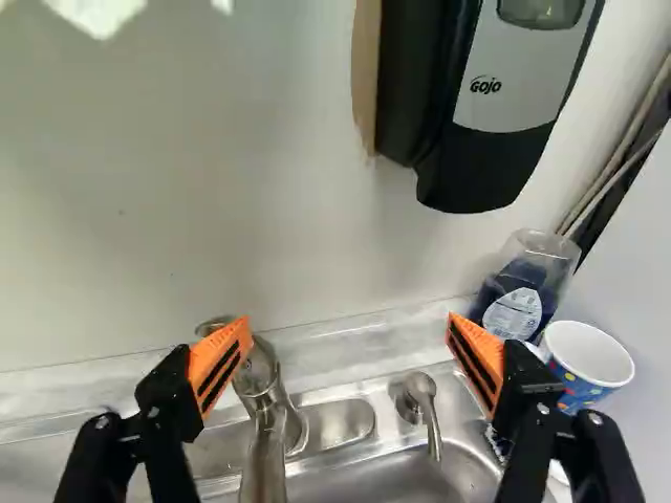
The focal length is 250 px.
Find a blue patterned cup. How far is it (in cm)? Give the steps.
Position in the image: (592, 362)
Edges: (578, 322), (601, 399)
Span in pixels = √((601 - 578)² + (399 - 322)²) = 80 px
Real span ≈ 8.8 cm
Depth = focal length × real span / span in pixels = 250 × 8.8 / 80 = 27.5 cm
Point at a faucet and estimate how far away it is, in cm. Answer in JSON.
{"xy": [267, 420], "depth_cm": 23.4}
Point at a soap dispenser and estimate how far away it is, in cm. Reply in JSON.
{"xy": [503, 115], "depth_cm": 15.5}
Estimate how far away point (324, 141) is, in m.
0.233
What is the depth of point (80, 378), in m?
0.319
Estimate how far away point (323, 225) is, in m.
0.286
